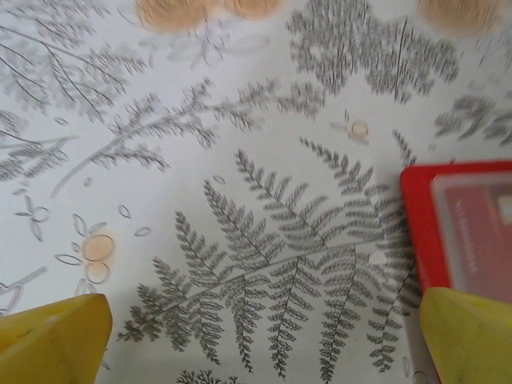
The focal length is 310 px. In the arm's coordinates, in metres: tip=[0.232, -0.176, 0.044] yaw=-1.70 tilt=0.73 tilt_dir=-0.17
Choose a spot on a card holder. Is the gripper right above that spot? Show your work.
Card holder: pixel (416, 228)
Going straight down, the gripper lands at: (261, 300)
Gap right in the image ≈ 0.063 m
Gap up in the image ≈ 0.027 m
Image right, in the arm's axes = (cos(yaw), sin(yaw)) = (cos(-1.70), sin(-1.70)) = (-0.129, -0.992)
Image up, in the arm's axes = (-sin(yaw), cos(yaw)) = (0.992, -0.129)
Move = gap right × image right + gap up × image up = 0.063 × (-0.129, -0.992) + 0.027 × (0.992, -0.129) = (0.019, -0.066) m
Target = tip + move = (0.232, -0.176) + (0.019, -0.066) = (0.251, -0.242) m
Length of the move = √(0.019² + (-0.066)²) = 0.069 m
Lined up (within 0.02 m)? 0.069 ≥ 0.02, so no
